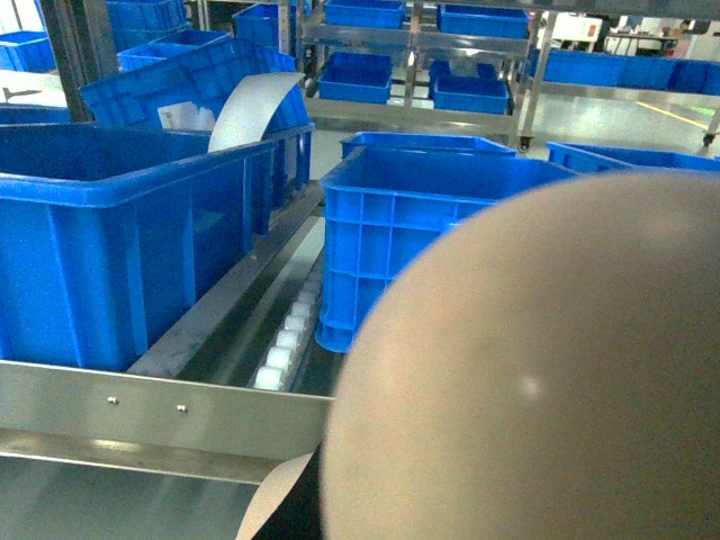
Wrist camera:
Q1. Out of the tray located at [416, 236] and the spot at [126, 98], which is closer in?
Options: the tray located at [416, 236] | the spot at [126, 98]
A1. the tray located at [416, 236]

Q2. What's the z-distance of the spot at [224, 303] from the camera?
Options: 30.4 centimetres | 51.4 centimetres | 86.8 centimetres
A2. 51.4 centimetres

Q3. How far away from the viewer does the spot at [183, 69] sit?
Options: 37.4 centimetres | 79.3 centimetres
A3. 79.3 centimetres

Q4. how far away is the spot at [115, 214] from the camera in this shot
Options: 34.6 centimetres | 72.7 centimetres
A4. 34.6 centimetres

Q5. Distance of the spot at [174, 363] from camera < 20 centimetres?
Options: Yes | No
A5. No

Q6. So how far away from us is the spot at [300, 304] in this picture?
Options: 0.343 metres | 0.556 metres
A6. 0.556 metres

